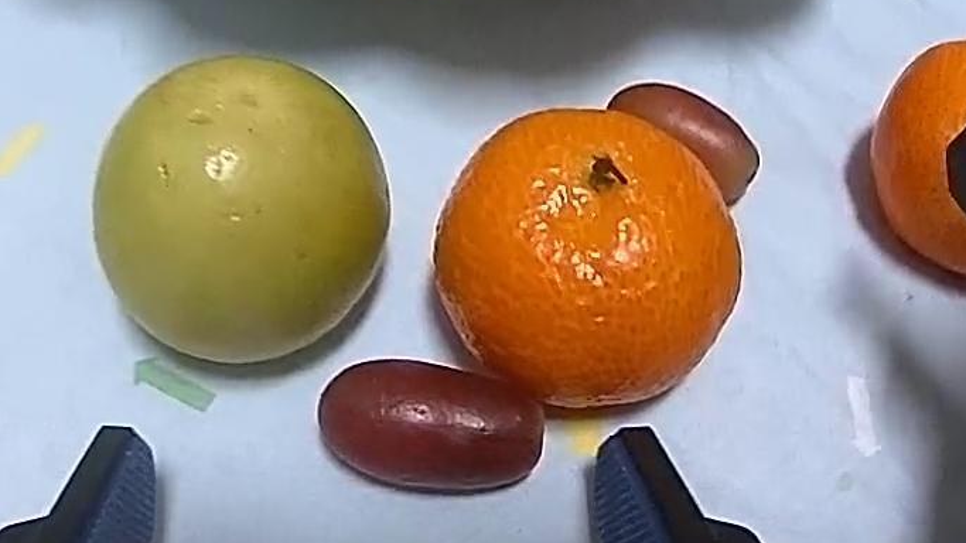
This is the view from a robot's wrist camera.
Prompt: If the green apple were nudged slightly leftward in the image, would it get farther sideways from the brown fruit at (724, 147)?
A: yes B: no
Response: A

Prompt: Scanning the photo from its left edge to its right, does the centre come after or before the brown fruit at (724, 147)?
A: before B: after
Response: A

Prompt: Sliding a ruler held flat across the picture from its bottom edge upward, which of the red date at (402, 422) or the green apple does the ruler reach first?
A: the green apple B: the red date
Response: B

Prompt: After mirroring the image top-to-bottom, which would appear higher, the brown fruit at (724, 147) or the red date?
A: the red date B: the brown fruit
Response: A

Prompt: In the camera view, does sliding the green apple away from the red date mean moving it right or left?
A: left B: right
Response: A

